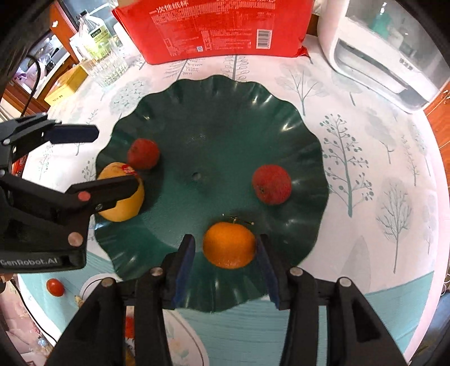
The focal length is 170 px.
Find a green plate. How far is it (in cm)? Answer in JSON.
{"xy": [214, 129], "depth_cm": 17.1}
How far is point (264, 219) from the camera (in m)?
0.147
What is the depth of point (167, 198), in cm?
16.1
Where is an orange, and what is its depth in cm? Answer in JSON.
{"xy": [228, 244], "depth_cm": 11.3}
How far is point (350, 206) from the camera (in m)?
0.148
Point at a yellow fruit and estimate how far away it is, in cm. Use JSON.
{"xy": [127, 209], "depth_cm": 12.9}
